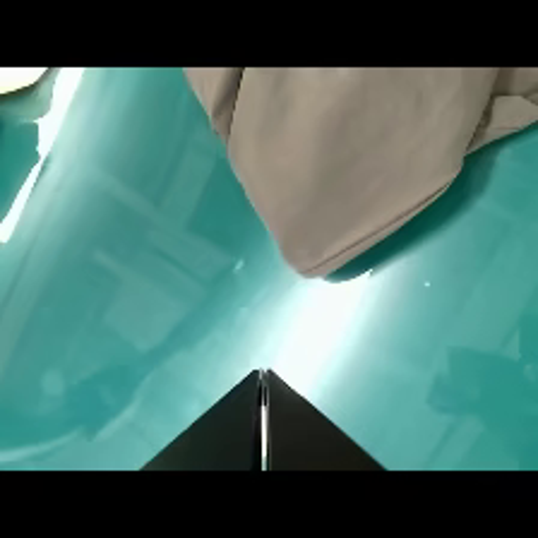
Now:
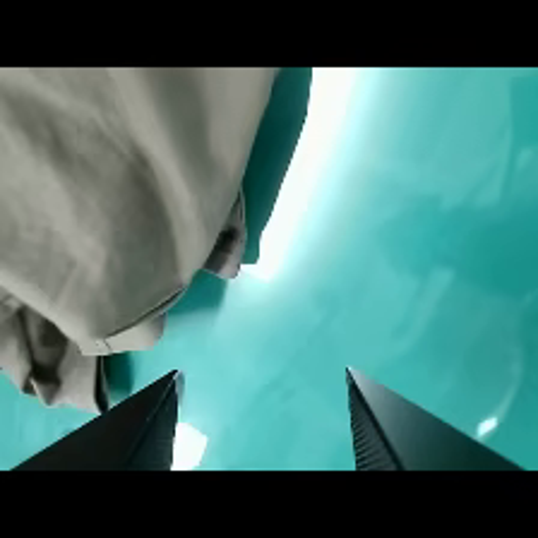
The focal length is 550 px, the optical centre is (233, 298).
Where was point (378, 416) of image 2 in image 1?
on the gripper
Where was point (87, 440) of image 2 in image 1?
on the gripper
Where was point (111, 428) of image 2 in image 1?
on the gripper
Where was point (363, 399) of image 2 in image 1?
on the gripper
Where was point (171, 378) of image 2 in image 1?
on the gripper
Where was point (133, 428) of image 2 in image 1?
on the gripper
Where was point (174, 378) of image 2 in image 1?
on the gripper
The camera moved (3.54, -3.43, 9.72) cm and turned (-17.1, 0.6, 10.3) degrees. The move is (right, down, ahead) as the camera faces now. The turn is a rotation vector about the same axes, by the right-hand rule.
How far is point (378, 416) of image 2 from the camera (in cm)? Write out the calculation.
Same point in image 1: it moves with the camera, so can't triangulate
Depth ≈ 13.6 cm
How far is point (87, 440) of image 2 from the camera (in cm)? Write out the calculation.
Same point in image 1: it moves with the camera, so can't triangulate
Depth ≈ 11.5 cm
